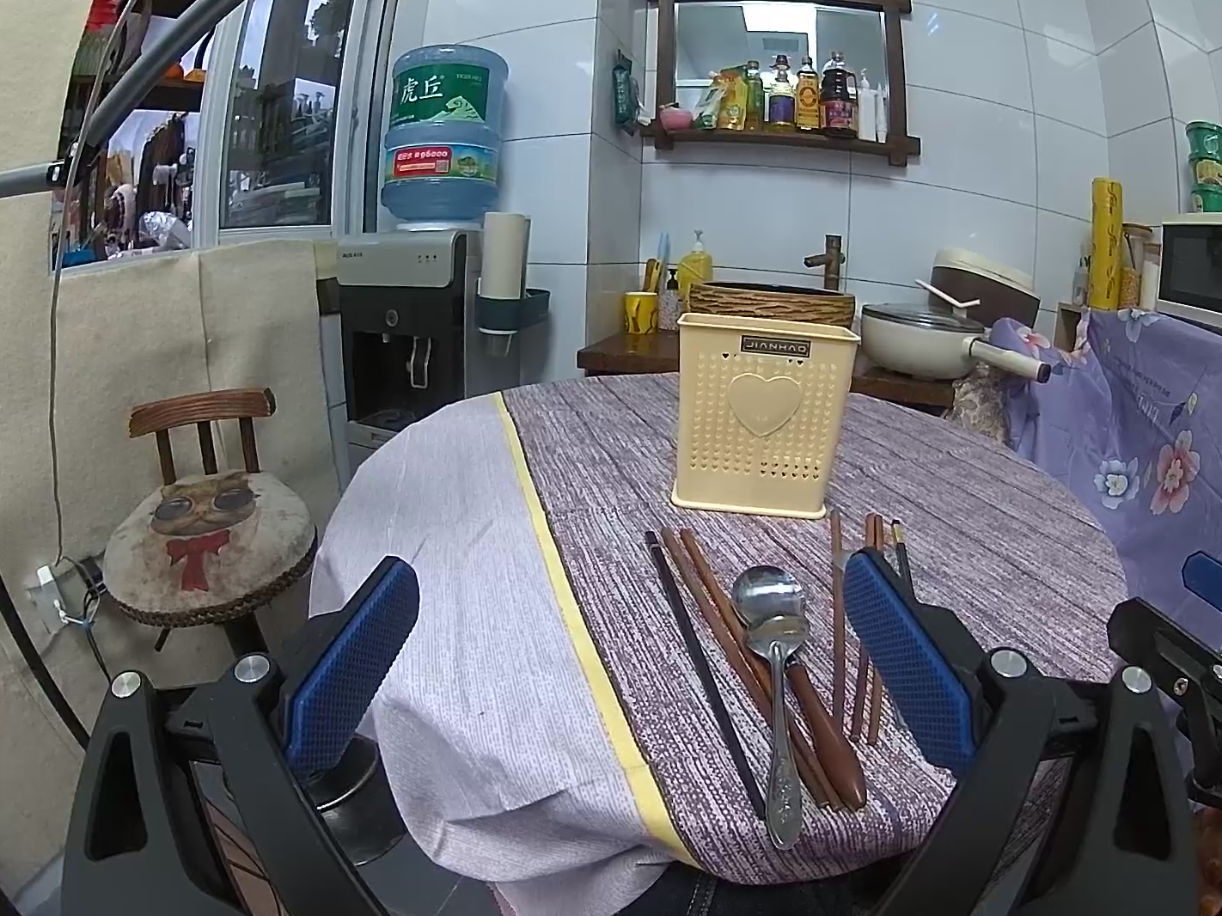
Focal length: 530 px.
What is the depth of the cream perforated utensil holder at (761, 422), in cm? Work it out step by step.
Real size ~ 12.8 cm
Edges: (680, 408), (840, 424)
Size in pixels = sqrt((840 - 680)**2 + (424 - 408)**2) = 161 px
Distance from the camera = focal length * real size / size in pixels = 530 * 12.8 / 161 = 42.1 cm
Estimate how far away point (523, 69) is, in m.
1.030
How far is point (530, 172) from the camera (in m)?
1.097
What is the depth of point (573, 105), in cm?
102.9
